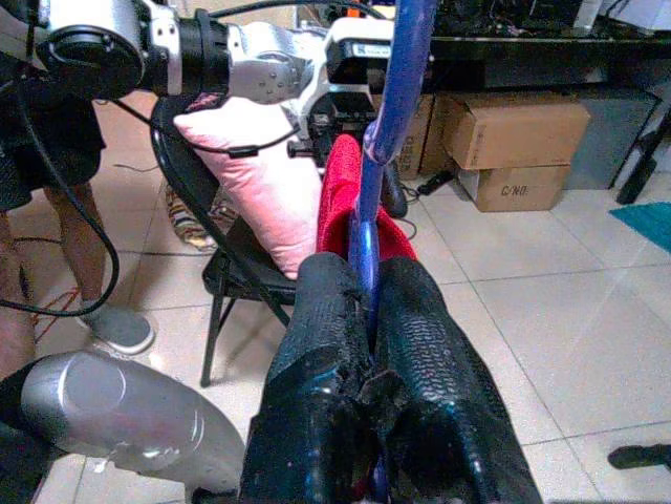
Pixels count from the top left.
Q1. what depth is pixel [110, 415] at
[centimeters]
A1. Close to 36.1cm.

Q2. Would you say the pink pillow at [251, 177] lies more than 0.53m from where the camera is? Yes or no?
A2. yes

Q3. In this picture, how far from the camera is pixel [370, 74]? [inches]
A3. 12.0in.

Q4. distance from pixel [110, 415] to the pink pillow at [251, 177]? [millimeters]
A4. 504mm

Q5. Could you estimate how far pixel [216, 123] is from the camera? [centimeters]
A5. 71.8cm or so.

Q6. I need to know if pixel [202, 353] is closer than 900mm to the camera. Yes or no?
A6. no

